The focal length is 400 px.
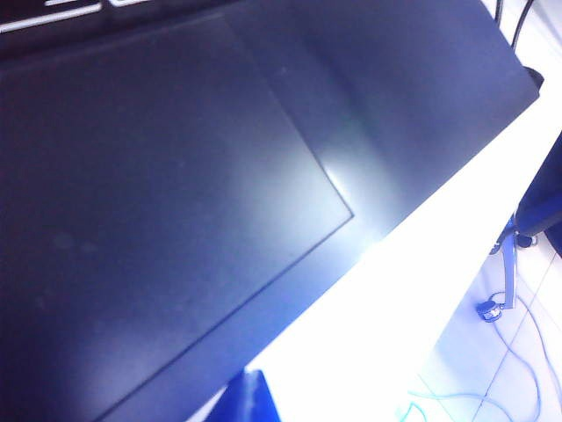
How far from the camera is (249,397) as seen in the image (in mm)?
84
